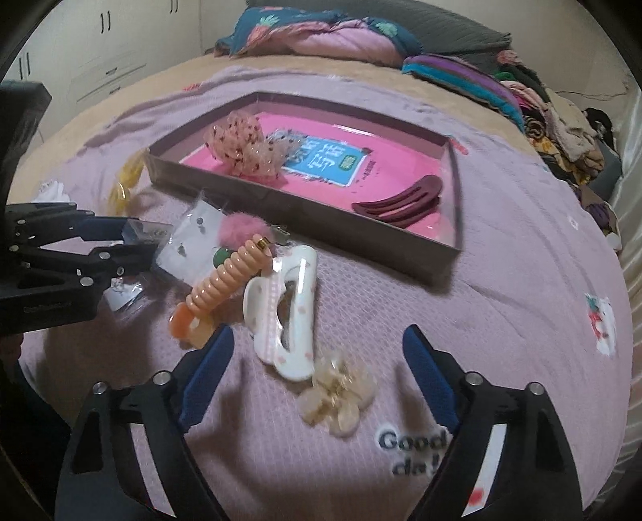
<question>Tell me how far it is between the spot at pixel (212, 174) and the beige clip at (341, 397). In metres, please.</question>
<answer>0.177</answer>
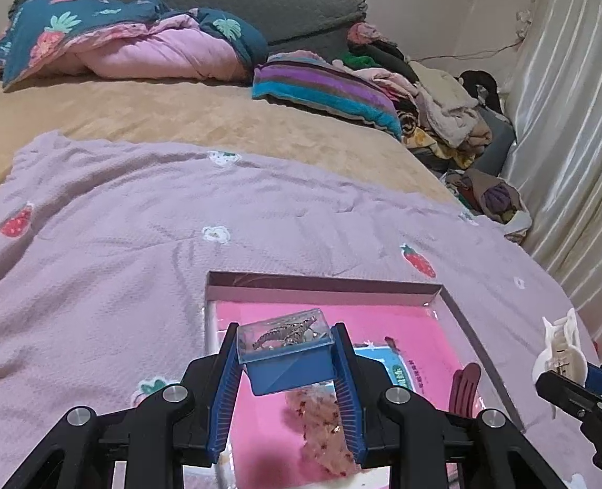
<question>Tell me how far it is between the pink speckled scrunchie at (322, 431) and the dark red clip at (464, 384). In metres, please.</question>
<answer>0.194</answer>
